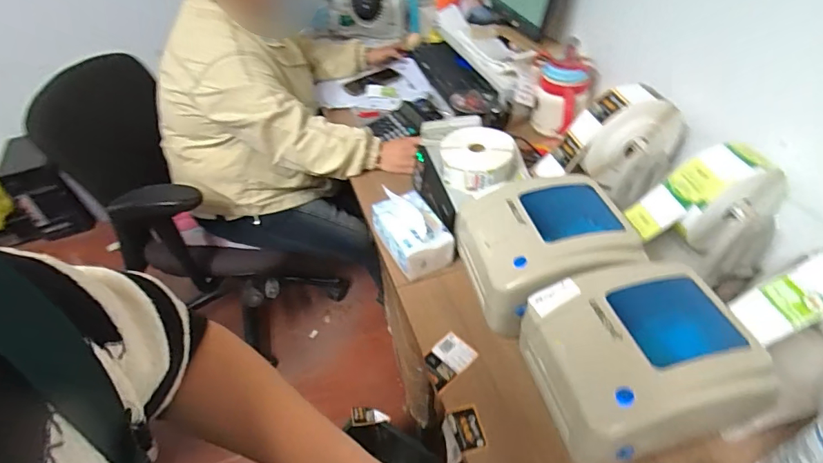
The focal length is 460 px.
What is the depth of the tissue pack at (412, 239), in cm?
83.2
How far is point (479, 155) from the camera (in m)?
0.812
